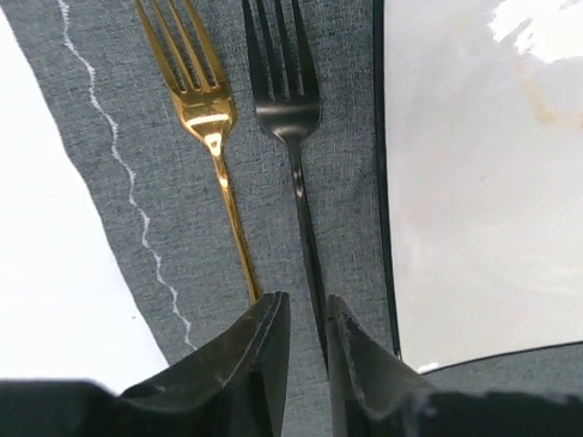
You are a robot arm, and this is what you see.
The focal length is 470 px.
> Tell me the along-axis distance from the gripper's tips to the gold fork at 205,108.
82 mm.
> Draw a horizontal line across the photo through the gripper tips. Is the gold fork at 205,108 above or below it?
Above.
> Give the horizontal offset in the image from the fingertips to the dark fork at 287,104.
Left by 10 mm.
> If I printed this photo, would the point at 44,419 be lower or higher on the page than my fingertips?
Lower.
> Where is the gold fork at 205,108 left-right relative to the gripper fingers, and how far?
Left by 44 mm.
